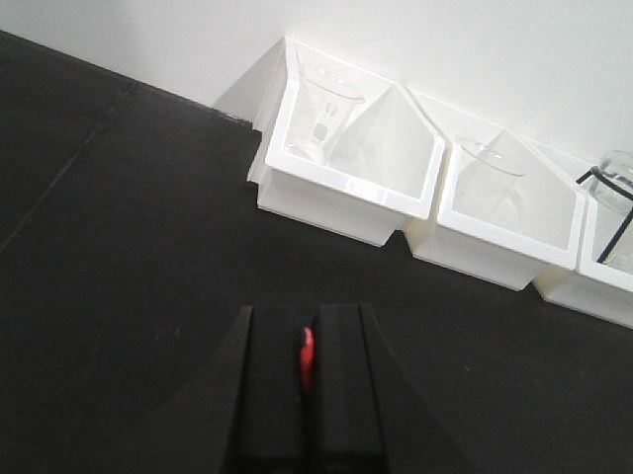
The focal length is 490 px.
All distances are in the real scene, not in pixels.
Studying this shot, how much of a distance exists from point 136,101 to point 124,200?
19.0 cm

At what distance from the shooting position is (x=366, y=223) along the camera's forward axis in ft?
1.470

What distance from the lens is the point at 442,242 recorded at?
1.527ft

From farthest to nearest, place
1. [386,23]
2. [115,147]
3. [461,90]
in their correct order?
[461,90], [386,23], [115,147]

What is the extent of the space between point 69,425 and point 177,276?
0.120 metres

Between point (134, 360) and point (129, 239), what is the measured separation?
4.09 inches

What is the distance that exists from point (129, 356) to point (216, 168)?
0.240 metres

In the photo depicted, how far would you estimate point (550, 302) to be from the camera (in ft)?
1.698

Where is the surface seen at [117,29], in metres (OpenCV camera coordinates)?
(-0.208, -0.206, 0.544)

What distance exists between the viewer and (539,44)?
1.934ft

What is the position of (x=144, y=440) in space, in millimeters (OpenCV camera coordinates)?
(-22, 31, 66)

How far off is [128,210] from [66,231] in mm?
51

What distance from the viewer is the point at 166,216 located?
1.240 ft

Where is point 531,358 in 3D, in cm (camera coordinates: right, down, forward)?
(19.1, 12.2, 41.7)

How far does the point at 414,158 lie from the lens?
46.2 centimetres

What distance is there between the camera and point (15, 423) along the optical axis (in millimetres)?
213

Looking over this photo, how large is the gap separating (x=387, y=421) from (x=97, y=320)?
0.779 ft

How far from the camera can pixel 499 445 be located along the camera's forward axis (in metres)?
0.320

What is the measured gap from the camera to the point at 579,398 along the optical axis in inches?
15.63

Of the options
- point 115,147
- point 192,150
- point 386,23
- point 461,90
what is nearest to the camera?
point 115,147

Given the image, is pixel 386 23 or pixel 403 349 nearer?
pixel 403 349

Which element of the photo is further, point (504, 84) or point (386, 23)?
point (504, 84)

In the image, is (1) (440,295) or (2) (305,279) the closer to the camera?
(2) (305,279)
